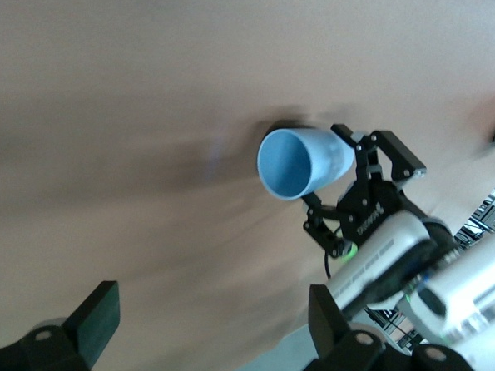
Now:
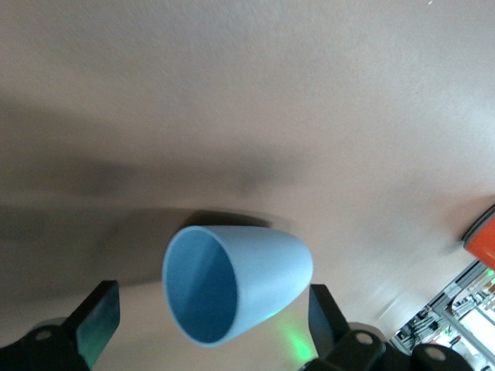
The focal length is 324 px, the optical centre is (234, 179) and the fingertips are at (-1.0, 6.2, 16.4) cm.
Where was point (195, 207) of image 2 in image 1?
[273, 118]
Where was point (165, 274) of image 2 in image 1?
[259, 162]
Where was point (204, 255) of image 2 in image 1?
[282, 149]
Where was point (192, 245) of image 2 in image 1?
[274, 142]
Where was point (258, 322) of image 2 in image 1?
[319, 188]
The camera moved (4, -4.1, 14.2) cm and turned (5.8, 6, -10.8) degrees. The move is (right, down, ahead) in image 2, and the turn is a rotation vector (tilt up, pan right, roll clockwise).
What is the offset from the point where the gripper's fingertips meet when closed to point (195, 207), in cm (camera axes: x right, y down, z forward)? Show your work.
Match in image 1: (273, 118)
Lens distortion: small
Without the rotation = (273, 118) rotated by (-5.8, -6, 10.8) degrees = (246, 157)
Disparity in x = 246 - 195 = 51 px
Pixels from centre = 246 - 234 = 12 px
Depth = (focal length * move right - pixels from centre * move ahead) / disparity = (324 * 4 - 12 * 14.2) / 51 = (1296 - 170.4) / 51 = 1125.6 / 51 = 22.1 cm
Right of the camera = (x - centre x) * depth / focal length = (195 - 234) * 22.1 / 324 = -2.7 cm
Down from the camera = (y - centre y) * depth / focal length = (207 - 179) * 22.1 / 324 = 1.9 cm
From the fingertips = (right, down, depth) - fingertips = (-2.7, 1.9, 22.1) - (-1.0, 6.2, 16.4) = (-1.7, -4.3, 5.7) cm
Is that point where the fingertips would close? no
